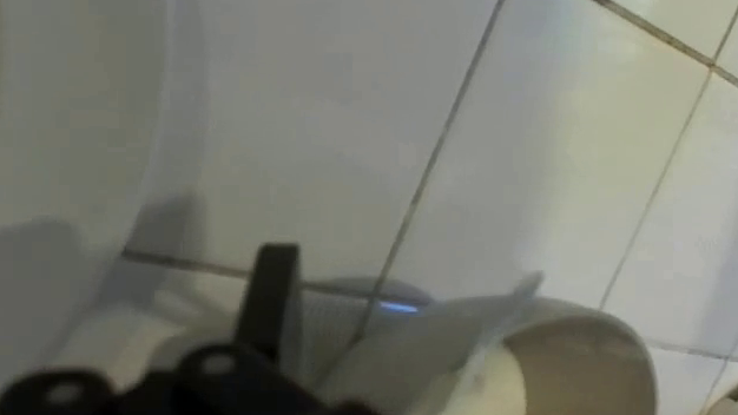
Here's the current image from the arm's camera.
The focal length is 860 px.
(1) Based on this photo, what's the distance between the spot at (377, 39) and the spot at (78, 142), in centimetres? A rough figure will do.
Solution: ~9 cm
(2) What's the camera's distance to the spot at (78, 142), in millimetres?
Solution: ~179 mm
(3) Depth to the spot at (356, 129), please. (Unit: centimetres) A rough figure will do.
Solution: ~24 cm
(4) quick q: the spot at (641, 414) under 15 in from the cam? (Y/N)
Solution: Y
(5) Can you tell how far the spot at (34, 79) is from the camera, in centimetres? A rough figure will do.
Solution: ~17 cm
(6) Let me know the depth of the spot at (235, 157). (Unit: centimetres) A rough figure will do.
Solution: ~22 cm
